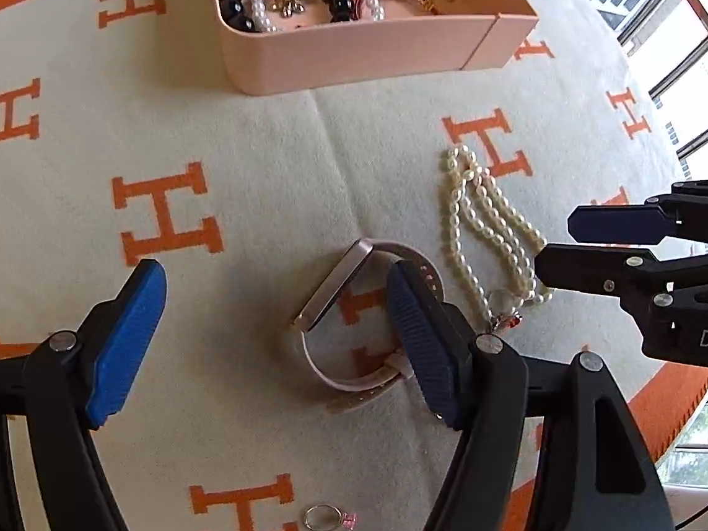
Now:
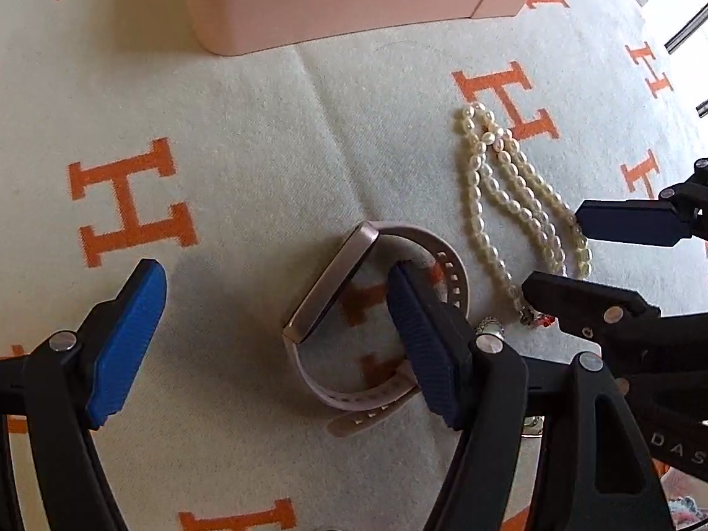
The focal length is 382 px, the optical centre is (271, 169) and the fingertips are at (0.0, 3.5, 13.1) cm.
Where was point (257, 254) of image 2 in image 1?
[273, 261]
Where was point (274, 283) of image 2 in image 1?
[285, 285]
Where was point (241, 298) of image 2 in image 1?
[257, 297]
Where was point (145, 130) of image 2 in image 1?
[181, 154]
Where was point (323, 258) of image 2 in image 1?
[326, 266]
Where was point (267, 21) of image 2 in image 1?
[290, 71]
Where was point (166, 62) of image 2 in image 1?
[201, 97]
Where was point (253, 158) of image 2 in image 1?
[272, 183]
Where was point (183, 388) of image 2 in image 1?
[202, 372]
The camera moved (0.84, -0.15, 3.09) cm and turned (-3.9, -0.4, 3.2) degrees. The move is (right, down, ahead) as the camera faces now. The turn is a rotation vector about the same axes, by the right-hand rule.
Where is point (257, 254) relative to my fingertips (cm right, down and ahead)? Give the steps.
In image 1: (273, 261)
Lens distortion: small
Corrected for the turn = (273, 261) rotated by (3.9, 0.4, -3.2) degrees = (280, 234)
Disparity in x = 280 - 257 = 23 px
Pixels from centre = 280 - 271 = 9 px
Depth = (focal length × move right - pixels from centre × move ahead) / disparity = (382 × 0.84 - 9 × 3.09) / 23 = (320.88 - 27.81) / 23 = 293.07 / 23 = 12.7 cm
Right of the camera = (x - centre x) × depth / focal length = (257 - 271) × 12.7 / 382 = -0.5 cm
Down from the camera = (y - centre y) × depth / focal length = (254 - 169) × 12.7 / 382 = 2.8 cm
From the fingertips = (right, down, depth) - fingertips = (-0.5, 2.8, 12.7) - (0.0, 3.5, 13.1) = (-0.5, -0.7, -0.4) cm
Is that point where the fingertips would close? yes
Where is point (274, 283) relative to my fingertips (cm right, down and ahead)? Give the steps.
In image 1: (285, 285)
Lens distortion: small
Corrected for the turn = (285, 285) rotated by (3.9, 0.4, -3.2) degrees = (293, 256)
Disparity in y = 256 - 283 = -27 px
Pixels from centre = 256 - 169 = 87 px
Depth = (focal length × move down - pixels from centre × move ahead) / disparity = (382 × (-0.15) - 87 × 3.09) / (-27) = (-57.3 - 268.83) / (-27) = -326.13 / (-27) = 12.1 cm
Right of the camera = (x - centre x) × depth / focal length = (274 - 271) × 12.1 / 382 = 0.1 cm
Down from the camera = (y - centre y) × depth / focal length = (283 - 169) × 12.1 / 382 = 3.6 cm
From the fingertips = (right, down, depth) - fingertips = (0.1, 3.6, 12.1) - (0.0, 3.5, 13.1) = (0.1, 0.1, -1.0) cm
Is that point where the fingertips would close? yes
